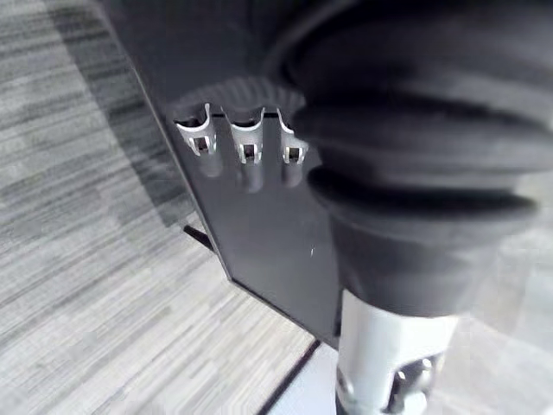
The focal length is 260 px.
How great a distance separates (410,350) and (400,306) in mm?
19

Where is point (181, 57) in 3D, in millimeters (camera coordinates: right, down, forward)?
(-31, -48, 80)

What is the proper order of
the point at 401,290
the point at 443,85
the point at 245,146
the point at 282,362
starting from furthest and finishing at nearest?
the point at 282,362 → the point at 245,146 → the point at 401,290 → the point at 443,85

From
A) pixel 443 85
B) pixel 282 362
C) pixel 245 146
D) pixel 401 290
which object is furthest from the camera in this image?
pixel 282 362

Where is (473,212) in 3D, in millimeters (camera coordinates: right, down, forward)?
(46, -1, 63)

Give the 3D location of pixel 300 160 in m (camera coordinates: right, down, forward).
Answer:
(0.010, -0.034, 0.159)

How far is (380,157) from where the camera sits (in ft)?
0.210

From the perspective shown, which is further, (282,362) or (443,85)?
(282,362)

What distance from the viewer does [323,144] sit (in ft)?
0.249

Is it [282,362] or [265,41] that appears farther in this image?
[282,362]

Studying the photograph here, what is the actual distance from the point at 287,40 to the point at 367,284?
7.2 centimetres

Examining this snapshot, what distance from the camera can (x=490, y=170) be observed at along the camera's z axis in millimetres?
61

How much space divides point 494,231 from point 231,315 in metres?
1.018

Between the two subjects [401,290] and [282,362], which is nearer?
[401,290]

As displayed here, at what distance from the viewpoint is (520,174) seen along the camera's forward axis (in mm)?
64

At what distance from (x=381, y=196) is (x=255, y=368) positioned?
1386 mm

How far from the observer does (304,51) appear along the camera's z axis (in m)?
0.066

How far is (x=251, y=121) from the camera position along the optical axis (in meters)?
0.139

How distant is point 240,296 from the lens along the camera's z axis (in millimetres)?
990

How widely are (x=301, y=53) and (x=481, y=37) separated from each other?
0.039 m

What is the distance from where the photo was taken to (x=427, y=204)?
0.065 metres

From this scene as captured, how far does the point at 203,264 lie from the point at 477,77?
848mm

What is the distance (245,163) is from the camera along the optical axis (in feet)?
0.530
